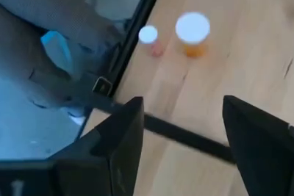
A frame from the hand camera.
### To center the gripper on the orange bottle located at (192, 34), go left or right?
right

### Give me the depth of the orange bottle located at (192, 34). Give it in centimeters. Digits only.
31.2

